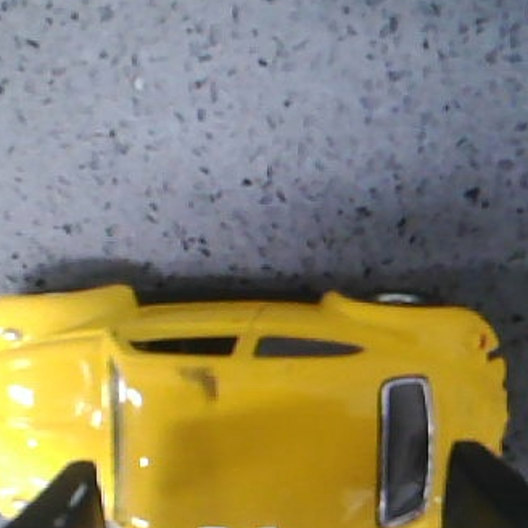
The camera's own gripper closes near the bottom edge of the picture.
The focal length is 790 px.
the beetle located at (242, 419) lateral offset from jaws: left by 0.3 in
fingertip plane to the beetle located at (242, 419): 0.7 in
in-hand camera vertical offset from the gripper axis to the beetle located at (242, 419): up by 0.2 in
